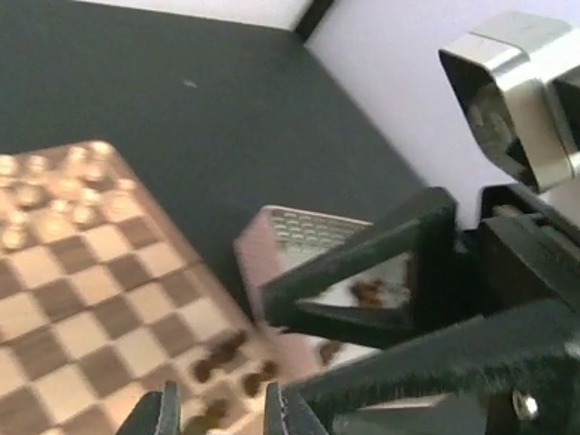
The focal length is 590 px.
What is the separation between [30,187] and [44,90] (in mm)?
173

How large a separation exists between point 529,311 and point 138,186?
385 mm

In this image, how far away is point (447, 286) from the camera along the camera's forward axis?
222 mm

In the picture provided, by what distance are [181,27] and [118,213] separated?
1.314 ft

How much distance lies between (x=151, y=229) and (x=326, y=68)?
62.0 cm

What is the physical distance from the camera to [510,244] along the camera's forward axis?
0.18 m

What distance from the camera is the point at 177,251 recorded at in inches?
18.13

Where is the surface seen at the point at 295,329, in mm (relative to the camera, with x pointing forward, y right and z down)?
(219, 2, 42)

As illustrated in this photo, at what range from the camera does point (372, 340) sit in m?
0.23

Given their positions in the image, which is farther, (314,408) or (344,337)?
(344,337)

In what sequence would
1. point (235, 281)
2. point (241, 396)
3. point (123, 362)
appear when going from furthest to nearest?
point (235, 281)
point (241, 396)
point (123, 362)

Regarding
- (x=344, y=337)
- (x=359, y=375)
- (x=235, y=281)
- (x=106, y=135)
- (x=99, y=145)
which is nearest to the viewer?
(x=359, y=375)

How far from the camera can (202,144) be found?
2.033ft

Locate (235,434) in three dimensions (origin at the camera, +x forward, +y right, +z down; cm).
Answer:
(7.3, -0.7, 2.7)

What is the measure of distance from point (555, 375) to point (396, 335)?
88mm

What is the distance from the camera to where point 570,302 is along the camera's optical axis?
0.15 m

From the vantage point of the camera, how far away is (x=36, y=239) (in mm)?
393

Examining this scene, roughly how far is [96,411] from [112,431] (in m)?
0.01

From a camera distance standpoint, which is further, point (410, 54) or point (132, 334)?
point (410, 54)

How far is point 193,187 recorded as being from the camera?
0.56m

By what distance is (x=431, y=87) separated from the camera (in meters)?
0.88

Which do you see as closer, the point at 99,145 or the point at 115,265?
the point at 115,265

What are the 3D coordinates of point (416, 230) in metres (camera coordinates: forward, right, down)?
(0.210, 0.043, 0.005)
